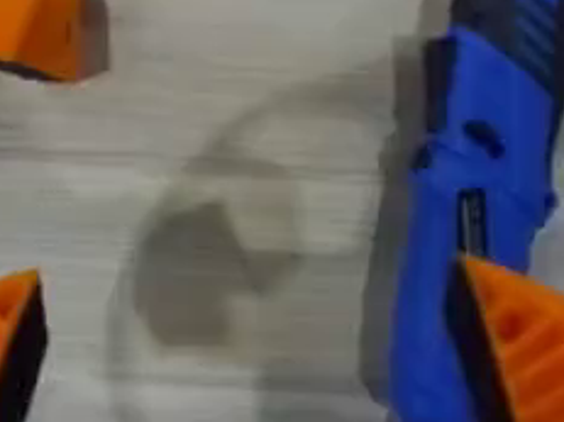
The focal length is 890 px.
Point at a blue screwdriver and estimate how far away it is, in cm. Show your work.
Location: (501, 59)
Opposite edges: (414, 184), (554, 201)
Size in the image = √((554 − 414)² + (201 − 184)²) = 141 px
Physical size ≈ 5.2 cm
Depth = focal length × physical size ÷ size in the image = 890 × 5.2 ÷ 141 = 32.8 cm
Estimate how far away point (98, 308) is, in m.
0.374
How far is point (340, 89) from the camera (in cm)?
35.9
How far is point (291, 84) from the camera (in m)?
0.359
